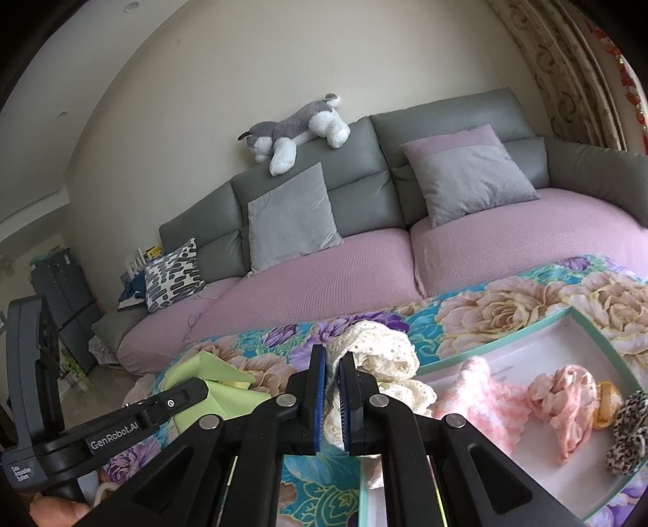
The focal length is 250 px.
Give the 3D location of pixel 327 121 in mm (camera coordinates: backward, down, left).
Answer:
(-938, -734, 5)

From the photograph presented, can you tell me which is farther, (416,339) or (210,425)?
(416,339)

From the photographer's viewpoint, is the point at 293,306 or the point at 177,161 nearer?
the point at 293,306

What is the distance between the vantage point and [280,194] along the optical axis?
100.9cm

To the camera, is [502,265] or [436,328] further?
[502,265]

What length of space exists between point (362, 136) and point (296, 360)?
996mm

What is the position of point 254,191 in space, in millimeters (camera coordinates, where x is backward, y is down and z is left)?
(-1151, -474, 371)

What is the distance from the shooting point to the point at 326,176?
100.9 cm

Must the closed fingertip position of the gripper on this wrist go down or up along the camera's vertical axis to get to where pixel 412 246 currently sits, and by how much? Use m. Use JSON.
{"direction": "up", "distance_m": 0.165}

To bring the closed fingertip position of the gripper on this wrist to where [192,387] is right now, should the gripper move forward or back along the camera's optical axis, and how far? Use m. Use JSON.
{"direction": "forward", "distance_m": 0.022}

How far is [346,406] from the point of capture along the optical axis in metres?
0.080

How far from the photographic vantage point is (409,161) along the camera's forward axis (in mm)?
834

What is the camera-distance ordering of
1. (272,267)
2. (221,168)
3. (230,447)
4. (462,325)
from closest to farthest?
(230,447)
(462,325)
(272,267)
(221,168)

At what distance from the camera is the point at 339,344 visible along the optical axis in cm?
12.9

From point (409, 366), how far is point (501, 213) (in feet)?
2.256

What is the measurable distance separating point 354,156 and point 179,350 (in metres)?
1.054

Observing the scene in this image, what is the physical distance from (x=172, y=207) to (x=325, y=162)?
4.324ft

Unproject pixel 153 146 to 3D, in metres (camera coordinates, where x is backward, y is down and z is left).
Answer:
(-1.399, -1.127, 1.412)

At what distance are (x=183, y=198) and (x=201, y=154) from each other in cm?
36.3

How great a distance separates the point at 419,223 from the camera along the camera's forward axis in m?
0.887

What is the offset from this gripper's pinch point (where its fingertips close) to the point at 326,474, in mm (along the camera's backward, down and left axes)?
(-80, 162, 3)

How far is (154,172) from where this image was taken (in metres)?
1.487

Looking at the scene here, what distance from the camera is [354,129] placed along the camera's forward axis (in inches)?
38.21

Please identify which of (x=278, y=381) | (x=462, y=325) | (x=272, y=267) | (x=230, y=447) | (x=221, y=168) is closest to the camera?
(x=230, y=447)

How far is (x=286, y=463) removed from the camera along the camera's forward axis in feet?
0.771

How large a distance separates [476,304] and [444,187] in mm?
506

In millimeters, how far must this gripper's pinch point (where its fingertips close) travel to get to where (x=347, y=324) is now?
322
